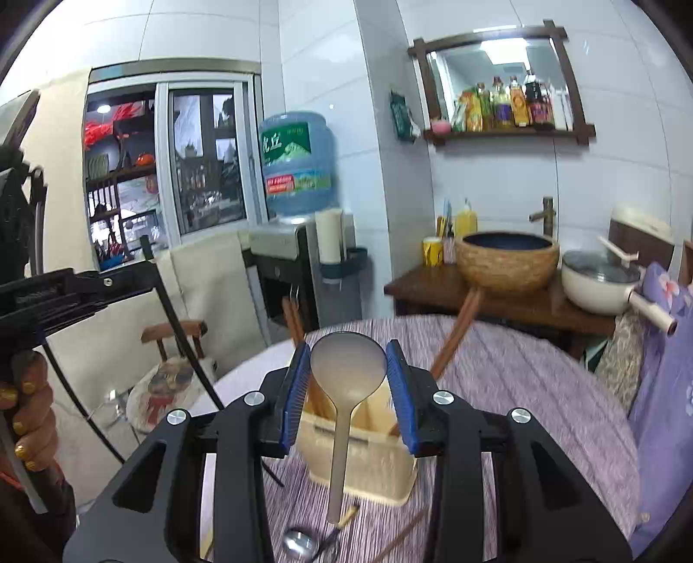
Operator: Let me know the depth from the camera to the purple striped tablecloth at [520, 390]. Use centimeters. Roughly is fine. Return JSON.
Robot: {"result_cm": 36}
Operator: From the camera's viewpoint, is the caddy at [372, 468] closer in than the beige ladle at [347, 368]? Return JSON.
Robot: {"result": false}
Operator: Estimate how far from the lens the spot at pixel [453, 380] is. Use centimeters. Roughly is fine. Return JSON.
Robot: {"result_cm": 43}
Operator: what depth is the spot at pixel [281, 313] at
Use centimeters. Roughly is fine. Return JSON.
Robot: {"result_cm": 113}
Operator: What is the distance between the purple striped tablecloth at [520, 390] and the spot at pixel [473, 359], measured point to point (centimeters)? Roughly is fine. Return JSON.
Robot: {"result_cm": 13}
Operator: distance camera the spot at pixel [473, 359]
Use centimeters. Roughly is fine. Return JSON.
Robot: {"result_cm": 48}
